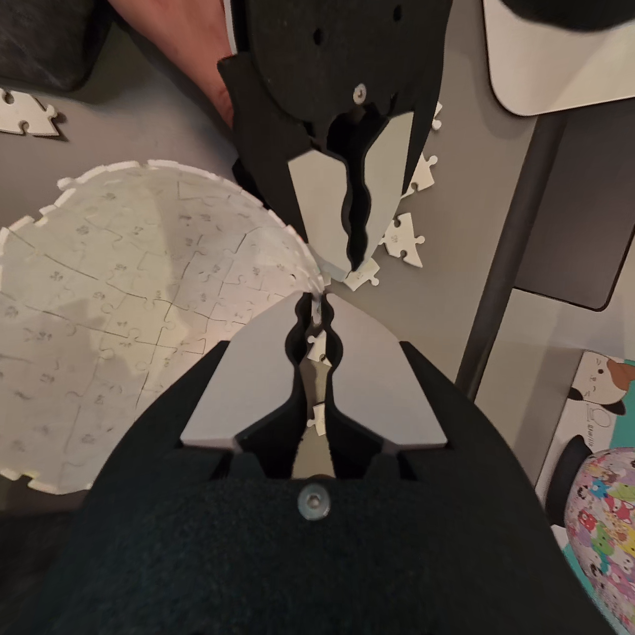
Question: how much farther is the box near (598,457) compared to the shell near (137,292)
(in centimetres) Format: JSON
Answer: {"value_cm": 5}

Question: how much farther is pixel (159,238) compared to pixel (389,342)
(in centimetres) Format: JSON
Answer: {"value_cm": 5}

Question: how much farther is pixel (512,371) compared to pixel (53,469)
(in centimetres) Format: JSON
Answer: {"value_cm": 13}

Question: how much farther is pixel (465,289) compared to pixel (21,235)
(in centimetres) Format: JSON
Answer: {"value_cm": 11}

